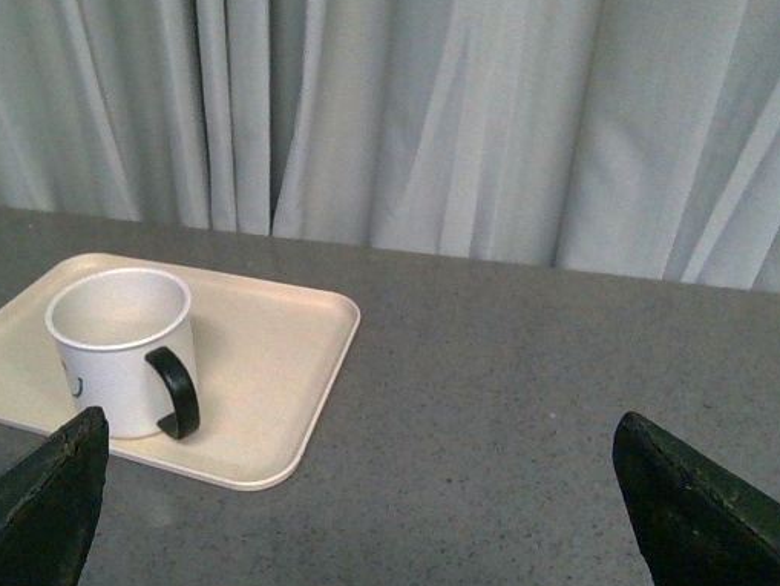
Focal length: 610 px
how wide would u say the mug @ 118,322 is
8.3 cm
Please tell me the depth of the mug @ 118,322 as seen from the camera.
45.8 cm
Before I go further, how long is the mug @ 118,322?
12.1 cm
